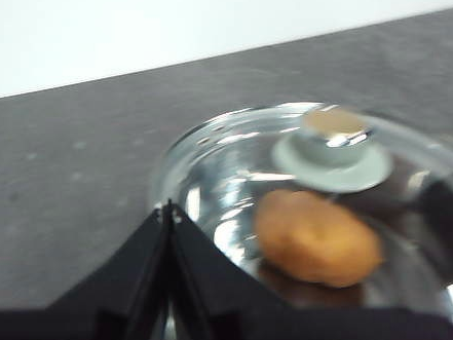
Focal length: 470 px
From the lens, the orange-brown potato seen at (314, 238) is about 34 cm away.
The range from the camera to the lid seen at (412, 184) is 38 cm.
The orange-brown potato seen at (314, 238) has a width of 6 cm.
